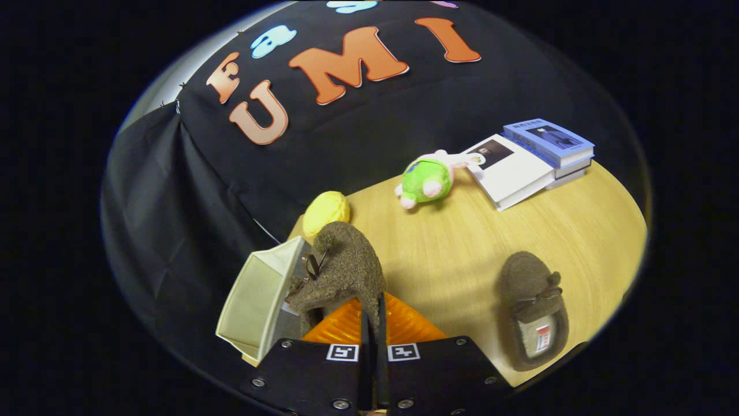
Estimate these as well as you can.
By my estimate, the spot at x=491, y=293 is 24 centimetres from the camera.
The range from the camera to the spot at x=474, y=266 is 29 centimetres.
From the lens, the spot at x=338, y=108 is about 58 centimetres away.
From where the picture was taken, the spot at x=466, y=284 is about 27 centimetres away.
The camera is separated from the spot at x=496, y=240 by 31 centimetres.
From where the picture was taken, the spot at x=463, y=262 is about 31 centimetres away.
